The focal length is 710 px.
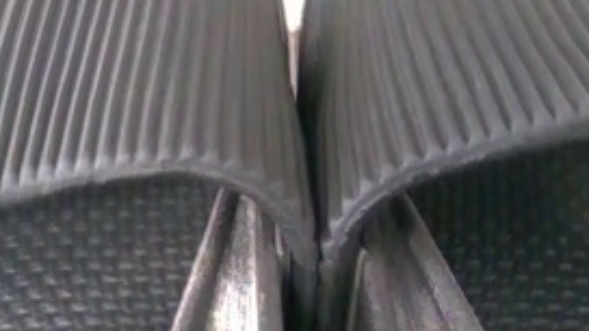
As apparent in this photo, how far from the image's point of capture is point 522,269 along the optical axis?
0.15m

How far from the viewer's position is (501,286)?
14.3 cm

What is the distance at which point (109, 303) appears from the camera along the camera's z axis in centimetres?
14.3

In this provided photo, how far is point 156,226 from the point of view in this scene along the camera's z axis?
14.9 cm

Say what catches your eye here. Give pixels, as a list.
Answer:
- black slippers [3,148]

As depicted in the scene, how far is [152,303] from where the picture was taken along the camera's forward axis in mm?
143

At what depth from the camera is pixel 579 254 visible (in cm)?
14.9

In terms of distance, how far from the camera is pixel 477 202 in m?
0.15
